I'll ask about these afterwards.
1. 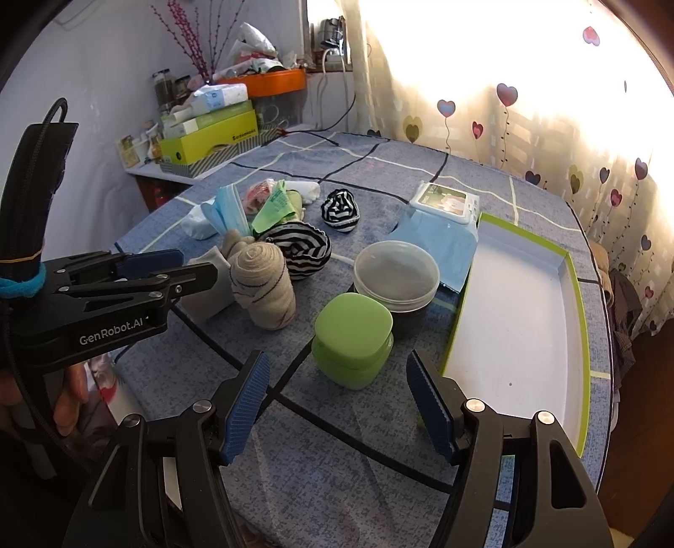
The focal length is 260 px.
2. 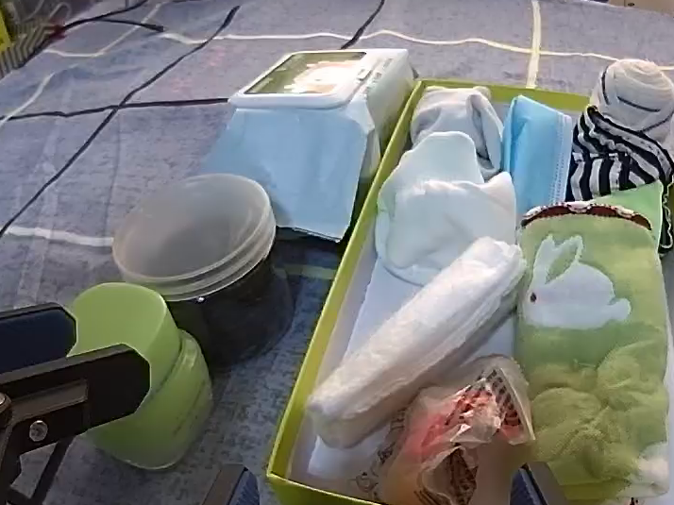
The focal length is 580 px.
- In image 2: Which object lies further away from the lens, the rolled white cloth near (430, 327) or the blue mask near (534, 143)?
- Of the rolled white cloth near (430, 327) and the blue mask near (534, 143), the more distant from the viewpoint is the blue mask.
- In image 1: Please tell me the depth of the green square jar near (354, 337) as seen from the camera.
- The camera is separated from the green square jar near (354, 337) by 16.1 cm.
